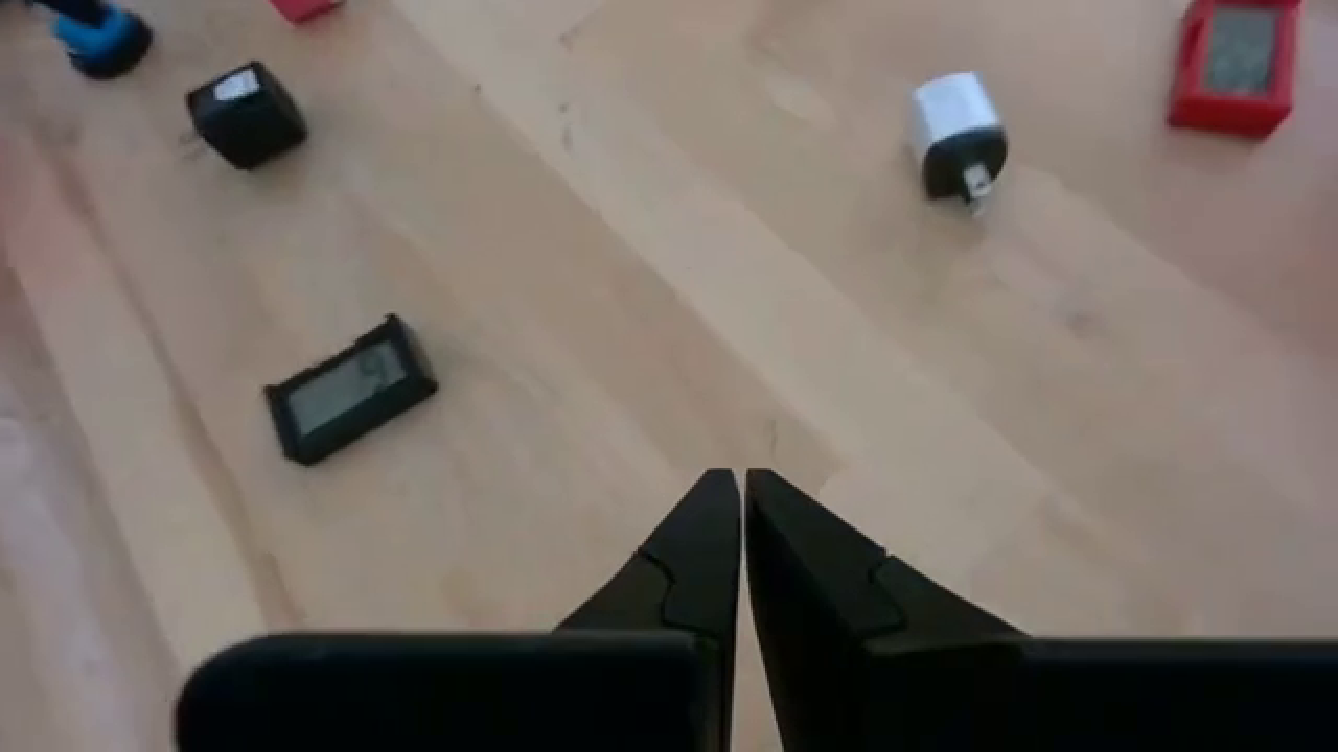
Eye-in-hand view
Moving the black charger block at (247, 122) the least distance sideways to touch a side border, which border, right or left, would it touch?
left
Which way do you tap the grey display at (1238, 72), left or right in this view, to close the gap between it and the black charger block at (247, 122)?
left
For someone facing the lens head-on, which arm, left or right, would have to reach across their body to touch the grey display?
right
